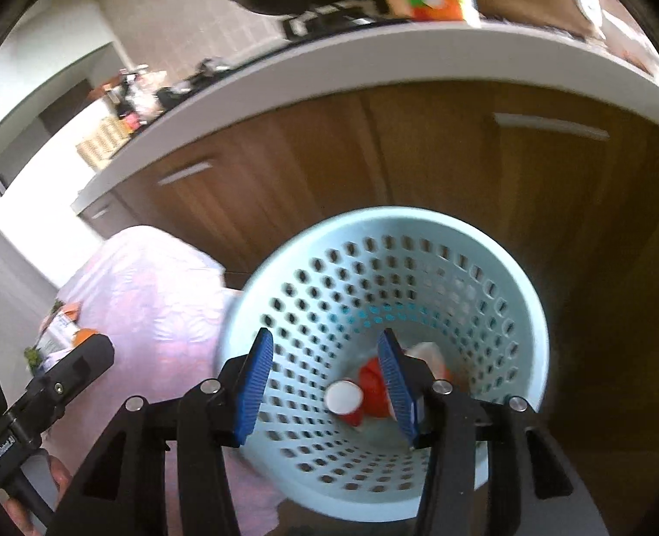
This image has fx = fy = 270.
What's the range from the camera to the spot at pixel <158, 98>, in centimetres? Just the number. 45.8
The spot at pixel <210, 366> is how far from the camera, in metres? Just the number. 0.222
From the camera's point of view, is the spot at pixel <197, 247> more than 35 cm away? yep
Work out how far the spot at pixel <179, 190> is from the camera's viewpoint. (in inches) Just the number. 16.0
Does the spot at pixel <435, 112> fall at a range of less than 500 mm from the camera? yep
